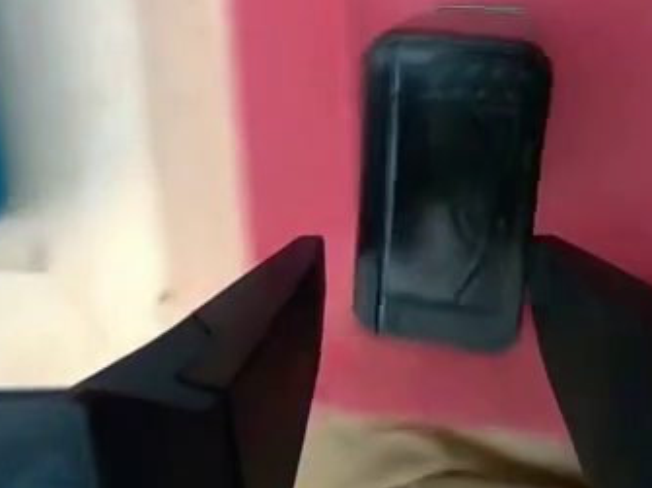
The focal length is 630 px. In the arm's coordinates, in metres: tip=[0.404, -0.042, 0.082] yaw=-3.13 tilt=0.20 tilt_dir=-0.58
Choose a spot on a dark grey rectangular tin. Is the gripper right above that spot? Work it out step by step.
Dark grey rectangular tin: at (452, 187)
Going straight down, the gripper lands at: (422, 272)
Offset right in the image ≈ 0.005 m
Offset up in the image ≈ 0.016 m
Image right, in the arm's axes = (cos(yaw), sin(yaw)) = (cos(-3.13), sin(-3.13)) = (-1.000, -0.012)
Image up, in the arm's axes = (-sin(yaw), cos(yaw)) = (0.012, -1.000)
Move = offset right × image right + offset up × image up = 0.005 × (-1.000, -0.012) + 0.016 × (0.012, -1.000) = (-0.005, -0.016) m
Target = tip + move = (0.404, -0.042) + (-0.005, -0.016) = (0.399, -0.058) m
Distance to move = √((-0.005)² + (-0.016)²) = 0.017 m
Lined up (within 0.02 m)? 0.017 < 0.02, so yes
